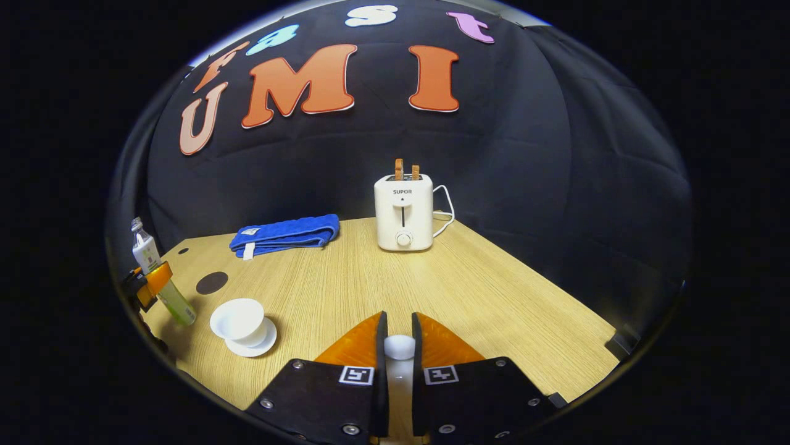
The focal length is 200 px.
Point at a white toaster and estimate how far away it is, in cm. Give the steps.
Pixel: (404, 196)
Edges: (375, 212), (432, 212)
Size in the image = 432 - 375 = 57 px
Physical size ≈ 12.6 cm
Depth = focal length · physical size / size in the image = 200 · 12.6 / 57 = 44.2 cm
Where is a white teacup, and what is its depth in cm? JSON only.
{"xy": [248, 332], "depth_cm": 13.9}
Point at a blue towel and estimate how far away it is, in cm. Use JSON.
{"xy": [305, 232], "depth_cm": 51.6}
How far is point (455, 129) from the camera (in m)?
0.601
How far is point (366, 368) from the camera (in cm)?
6.8
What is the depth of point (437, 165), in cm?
66.2
